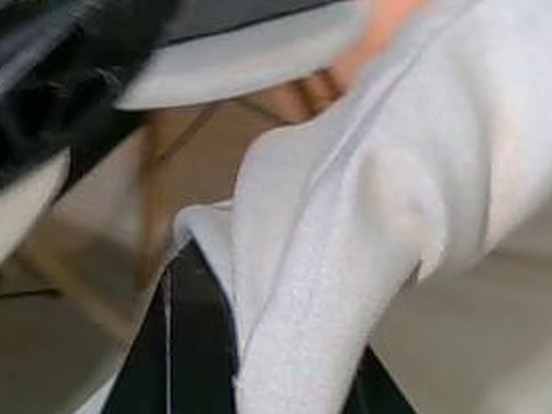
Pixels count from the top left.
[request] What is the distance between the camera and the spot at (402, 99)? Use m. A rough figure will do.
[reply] around 0.09 m
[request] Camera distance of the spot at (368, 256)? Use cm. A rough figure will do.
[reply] around 8 cm
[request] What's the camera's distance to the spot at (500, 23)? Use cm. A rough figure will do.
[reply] around 10 cm
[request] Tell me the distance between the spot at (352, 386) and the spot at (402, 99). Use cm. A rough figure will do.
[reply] around 3 cm
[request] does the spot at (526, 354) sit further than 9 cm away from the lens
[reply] yes
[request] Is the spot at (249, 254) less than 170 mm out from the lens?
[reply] yes
